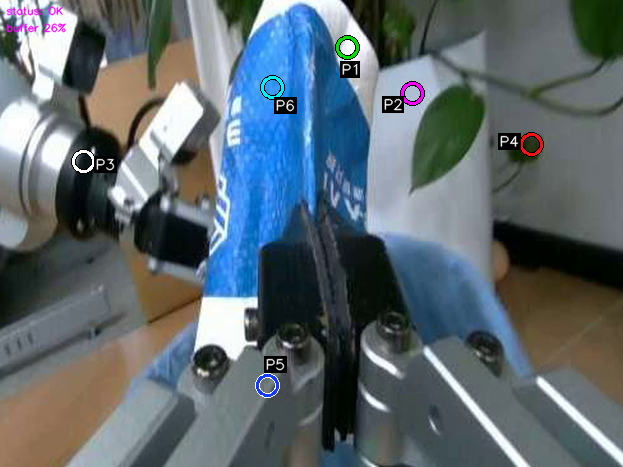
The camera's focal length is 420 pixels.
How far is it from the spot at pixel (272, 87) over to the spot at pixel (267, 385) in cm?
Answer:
9.0
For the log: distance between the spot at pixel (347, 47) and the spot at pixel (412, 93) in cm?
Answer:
42.5
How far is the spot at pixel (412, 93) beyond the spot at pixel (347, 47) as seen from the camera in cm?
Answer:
39.9
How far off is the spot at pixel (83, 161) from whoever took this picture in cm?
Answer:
28.5
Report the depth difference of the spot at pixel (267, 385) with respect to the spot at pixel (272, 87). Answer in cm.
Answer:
-6.9
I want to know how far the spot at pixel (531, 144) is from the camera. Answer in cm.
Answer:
80.4
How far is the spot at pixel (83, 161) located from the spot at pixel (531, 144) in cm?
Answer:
77.9
